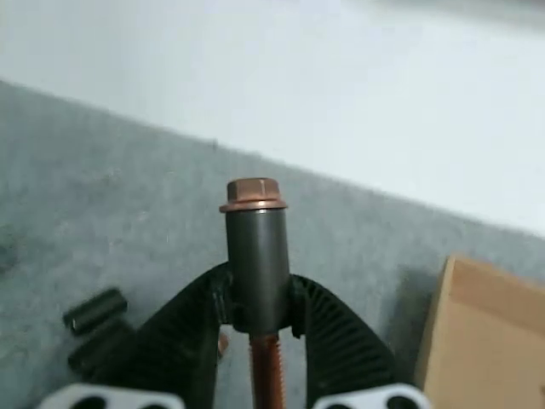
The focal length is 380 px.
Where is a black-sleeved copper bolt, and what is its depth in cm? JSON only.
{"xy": [254, 208], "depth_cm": 10.8}
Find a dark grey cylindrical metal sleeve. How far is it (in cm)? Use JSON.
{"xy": [256, 232], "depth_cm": 10.8}
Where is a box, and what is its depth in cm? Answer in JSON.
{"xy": [481, 360], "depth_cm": 26.8}
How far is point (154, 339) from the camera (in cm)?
8.8
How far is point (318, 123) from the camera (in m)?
0.453
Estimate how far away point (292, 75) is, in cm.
43.7
